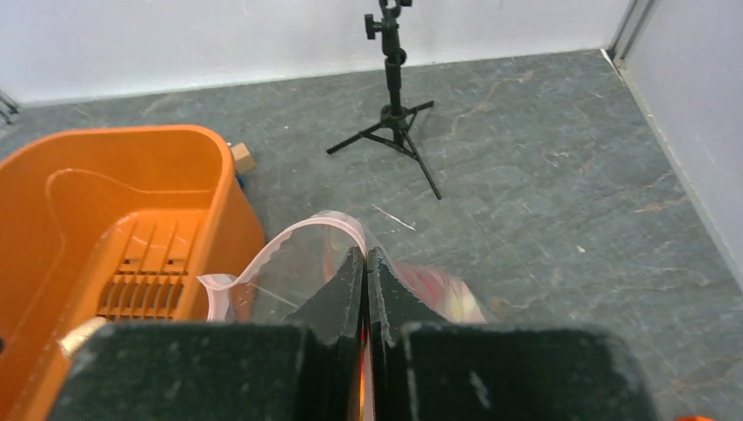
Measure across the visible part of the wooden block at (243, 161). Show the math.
Actual size ≈ 4.4 cm
Endpoints: (235, 145), (248, 171)
Apparent size = √((248 − 235)² + (171 − 145)²) = 29 px
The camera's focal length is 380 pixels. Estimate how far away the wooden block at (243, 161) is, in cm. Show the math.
Distance = focal length × actual size / apparent size = 380 × 4.4 / 29 = 57.7 cm
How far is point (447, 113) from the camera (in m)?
0.596
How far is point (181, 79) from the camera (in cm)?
71.5
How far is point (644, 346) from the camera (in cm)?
38.7
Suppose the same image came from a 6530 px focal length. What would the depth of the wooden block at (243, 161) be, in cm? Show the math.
Distance = focal length × actual size / apparent size = 6530 × 4.4 / 29 = 990.8 cm
